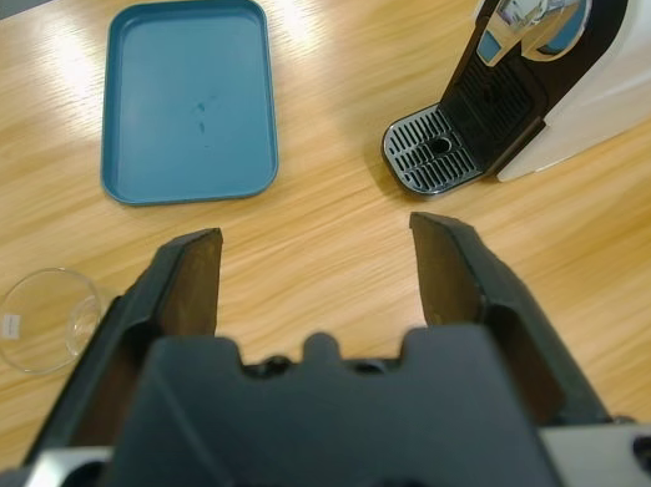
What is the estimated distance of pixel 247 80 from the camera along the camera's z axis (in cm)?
39.2

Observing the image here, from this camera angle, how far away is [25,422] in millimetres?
291

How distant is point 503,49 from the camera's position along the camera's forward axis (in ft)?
0.772

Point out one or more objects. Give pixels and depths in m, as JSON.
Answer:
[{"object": "grate", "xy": [435, 155], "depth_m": 0.351}, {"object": "tumbler", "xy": [44, 316], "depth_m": 0.316}]

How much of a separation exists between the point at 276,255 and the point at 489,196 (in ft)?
0.698

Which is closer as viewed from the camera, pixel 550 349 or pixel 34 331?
pixel 550 349

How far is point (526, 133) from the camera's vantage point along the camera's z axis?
290 millimetres

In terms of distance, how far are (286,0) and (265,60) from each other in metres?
0.086

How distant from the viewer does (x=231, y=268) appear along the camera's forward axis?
33.6 cm

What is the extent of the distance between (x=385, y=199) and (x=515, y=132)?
11.9 cm

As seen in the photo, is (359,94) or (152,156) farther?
(359,94)

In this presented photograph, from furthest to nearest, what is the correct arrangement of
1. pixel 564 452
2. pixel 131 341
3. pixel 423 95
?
pixel 423 95, pixel 131 341, pixel 564 452

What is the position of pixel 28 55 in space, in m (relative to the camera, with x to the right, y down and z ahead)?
(-0.322, -0.204, 0.393)

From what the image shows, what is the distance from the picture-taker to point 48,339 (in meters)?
0.311

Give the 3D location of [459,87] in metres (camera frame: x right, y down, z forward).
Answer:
(0.115, -0.134, 0.328)

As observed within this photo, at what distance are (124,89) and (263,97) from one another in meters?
0.146

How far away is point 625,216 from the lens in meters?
0.364

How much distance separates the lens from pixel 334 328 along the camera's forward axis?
324 millimetres
